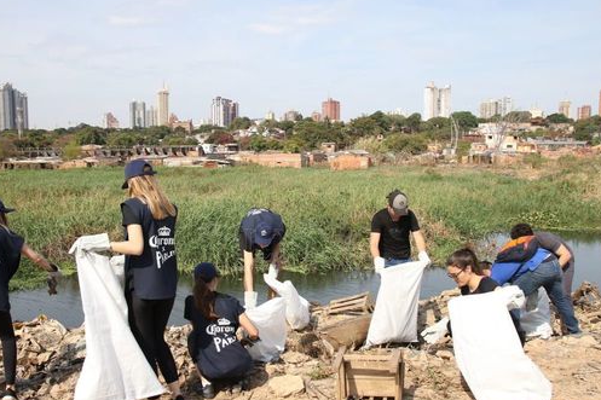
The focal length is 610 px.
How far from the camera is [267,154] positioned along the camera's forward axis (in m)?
42.6

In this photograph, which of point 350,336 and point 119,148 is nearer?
point 350,336

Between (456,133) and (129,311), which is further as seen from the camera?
(456,133)

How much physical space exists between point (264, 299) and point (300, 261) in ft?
8.06

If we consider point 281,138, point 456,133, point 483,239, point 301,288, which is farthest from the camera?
point 281,138

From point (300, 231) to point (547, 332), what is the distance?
6.82 metres

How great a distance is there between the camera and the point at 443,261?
37.6 feet

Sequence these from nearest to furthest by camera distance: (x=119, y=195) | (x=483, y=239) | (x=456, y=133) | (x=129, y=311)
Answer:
1. (x=129, y=311)
2. (x=483, y=239)
3. (x=119, y=195)
4. (x=456, y=133)

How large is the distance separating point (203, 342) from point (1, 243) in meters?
1.37

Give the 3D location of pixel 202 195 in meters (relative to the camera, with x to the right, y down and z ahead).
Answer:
(-2.76, -0.14, 17.29)

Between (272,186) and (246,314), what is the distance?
1570cm

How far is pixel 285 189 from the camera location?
1829cm

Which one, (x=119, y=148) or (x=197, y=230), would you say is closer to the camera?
(x=197, y=230)

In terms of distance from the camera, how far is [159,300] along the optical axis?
3406 millimetres

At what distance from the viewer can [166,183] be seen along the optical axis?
22998 mm

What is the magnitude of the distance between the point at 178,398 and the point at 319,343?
4.76 ft

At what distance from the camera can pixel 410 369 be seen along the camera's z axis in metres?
4.24

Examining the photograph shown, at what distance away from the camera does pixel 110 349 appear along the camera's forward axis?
11.1 feet

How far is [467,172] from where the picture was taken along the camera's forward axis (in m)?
30.7

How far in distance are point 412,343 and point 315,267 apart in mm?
5796

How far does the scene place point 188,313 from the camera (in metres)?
4.00

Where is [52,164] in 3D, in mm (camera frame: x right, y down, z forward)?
(-16927, -2393, 41790)

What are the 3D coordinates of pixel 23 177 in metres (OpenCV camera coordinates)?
(-12.68, -1.05, 27.99)
